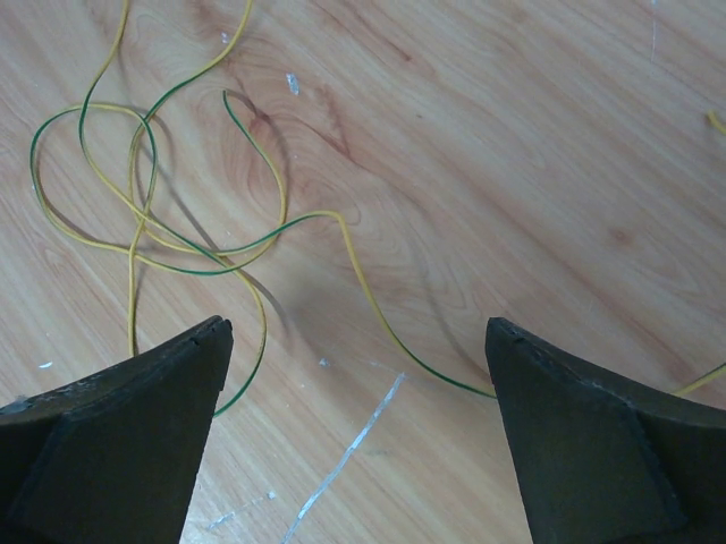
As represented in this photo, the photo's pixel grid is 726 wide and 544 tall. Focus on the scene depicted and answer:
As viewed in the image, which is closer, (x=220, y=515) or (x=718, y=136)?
(x=718, y=136)

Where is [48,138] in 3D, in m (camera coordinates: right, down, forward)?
(-0.146, -0.061, 0.204)

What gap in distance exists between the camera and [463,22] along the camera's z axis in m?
0.169

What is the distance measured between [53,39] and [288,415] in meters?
0.209

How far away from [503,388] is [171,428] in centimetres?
9.3

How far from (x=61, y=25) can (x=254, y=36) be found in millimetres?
102

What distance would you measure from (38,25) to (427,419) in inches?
10.05

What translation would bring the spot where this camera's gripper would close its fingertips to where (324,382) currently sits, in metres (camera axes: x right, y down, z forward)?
(-0.007, 0.023, 0.016)

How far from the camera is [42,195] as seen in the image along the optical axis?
201 mm

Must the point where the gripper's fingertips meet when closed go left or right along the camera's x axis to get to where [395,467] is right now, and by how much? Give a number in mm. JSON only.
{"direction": "right", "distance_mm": 19}

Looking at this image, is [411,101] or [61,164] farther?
[61,164]

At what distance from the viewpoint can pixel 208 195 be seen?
0.602ft

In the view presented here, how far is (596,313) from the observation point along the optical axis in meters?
0.149

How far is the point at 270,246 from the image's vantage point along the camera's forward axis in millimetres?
175

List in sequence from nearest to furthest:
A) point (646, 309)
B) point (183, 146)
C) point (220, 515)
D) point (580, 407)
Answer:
point (580, 407) < point (646, 309) < point (220, 515) < point (183, 146)

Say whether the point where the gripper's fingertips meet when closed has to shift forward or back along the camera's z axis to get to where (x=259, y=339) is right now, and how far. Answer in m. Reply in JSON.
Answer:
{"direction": "forward", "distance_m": 0.023}

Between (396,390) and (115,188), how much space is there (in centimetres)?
13.6

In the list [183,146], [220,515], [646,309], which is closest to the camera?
[646,309]

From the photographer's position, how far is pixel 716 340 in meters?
0.140

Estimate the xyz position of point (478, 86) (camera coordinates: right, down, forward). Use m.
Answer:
(0.044, -0.069, 0.165)

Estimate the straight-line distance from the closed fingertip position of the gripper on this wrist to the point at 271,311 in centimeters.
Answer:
3.7

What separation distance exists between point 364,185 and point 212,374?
0.287 feet

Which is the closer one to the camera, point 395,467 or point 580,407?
point 580,407

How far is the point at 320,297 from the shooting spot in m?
0.169

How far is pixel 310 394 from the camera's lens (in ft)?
0.544

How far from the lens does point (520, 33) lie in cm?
16.4

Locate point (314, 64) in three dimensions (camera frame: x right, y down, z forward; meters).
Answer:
(-0.018, -0.084, 0.180)
